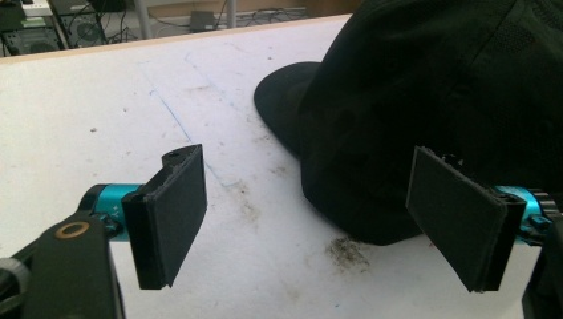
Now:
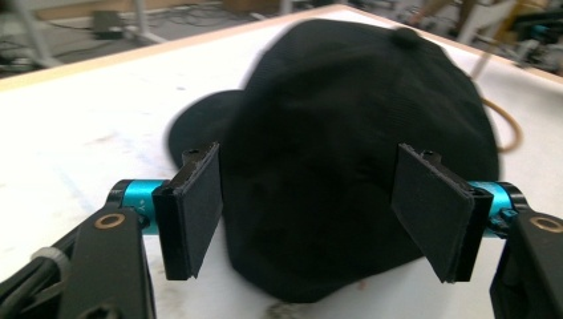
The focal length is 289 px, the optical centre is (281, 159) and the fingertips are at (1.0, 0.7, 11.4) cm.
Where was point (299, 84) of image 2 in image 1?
[400, 16]
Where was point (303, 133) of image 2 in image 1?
[399, 60]
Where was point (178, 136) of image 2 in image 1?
[264, 92]
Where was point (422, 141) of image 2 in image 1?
[534, 69]
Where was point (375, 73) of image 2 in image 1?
[485, 4]
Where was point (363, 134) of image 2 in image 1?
[465, 56]
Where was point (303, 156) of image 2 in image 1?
[397, 81]
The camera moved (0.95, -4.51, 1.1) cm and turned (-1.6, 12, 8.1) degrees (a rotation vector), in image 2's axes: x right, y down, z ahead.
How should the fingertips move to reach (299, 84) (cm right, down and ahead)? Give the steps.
In image 1: (400, 16)
Lens distortion: small
With the camera's turn undone = (400, 16) rotated by (1.6, -12, -8.1) degrees = (315, 3)
Disparity in y = 3 - 84 = -81 px
Pixels from centre = 3 - 159 = -156 px
Depth = (focal length · move down - pixels from centre · move ahead) / disparity = (289 · (-4.51) - (-156) · 1.1) / (-81) = (-1303.39 - (-171.6)) / (-81) = -1131.79 / (-81) = 14.0 cm
Right of the camera = (x - centre x) · depth / focal length = (299 - 281) · 14.0 / 289 = 0.9 cm
Down from the camera = (y - centre y) · depth / focal length = (84 - 159) · 14.0 / 289 = -3.6 cm
From the fingertips = (right, down, depth) - fingertips = (0.9, -3.6, 14.0) - (1.0, 0.7, 11.4) = (-0.1, -4.3, 2.6) cm
Between the fingers? no
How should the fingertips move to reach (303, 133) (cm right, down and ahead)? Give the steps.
In image 1: (399, 60)
Lens distortion: small
With the camera's turn undone = (399, 60) rotated by (1.6, -12, -8.1) degrees = (319, 46)
Disparity in y = 46 - 133 = -87 px
Pixels from centre = 46 - 159 = -113 px
Depth = (focal length · move down - pixels from centre · move ahead) / disparity = (289 · (-4.51) - (-113) · 1.1) / (-87) = (-1303.39 - (-124.3)) / (-87) = -1179.09 / (-87) = 13.6 cm
Right of the camera = (x - centre x) · depth / focal length = (303 - 281) · 13.6 / 289 = 1.0 cm
Down from the camera = (y - centre y) · depth / focal length = (133 - 159) · 13.6 / 289 = -1.2 cm
From the fingertips = (right, down, depth) - fingertips = (1.0, -1.2, 13.6) - (1.0, 0.7, 11.4) = (0.0, -1.9, 2.2) cm
Between the fingers? no
